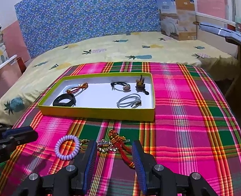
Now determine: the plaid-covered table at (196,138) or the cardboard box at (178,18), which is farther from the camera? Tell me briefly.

Probably the cardboard box.

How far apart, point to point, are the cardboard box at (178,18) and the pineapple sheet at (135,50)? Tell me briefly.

28.8 inches

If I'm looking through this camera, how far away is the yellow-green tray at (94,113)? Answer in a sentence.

The yellow-green tray at (94,113) sits about 9.7 inches away.

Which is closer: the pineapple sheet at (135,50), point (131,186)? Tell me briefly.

Point (131,186).

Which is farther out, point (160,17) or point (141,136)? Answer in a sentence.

Point (160,17) is the farther one.

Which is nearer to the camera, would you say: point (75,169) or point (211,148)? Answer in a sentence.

Point (75,169) is nearer the lens.

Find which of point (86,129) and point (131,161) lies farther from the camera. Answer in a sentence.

Point (86,129) is farther.

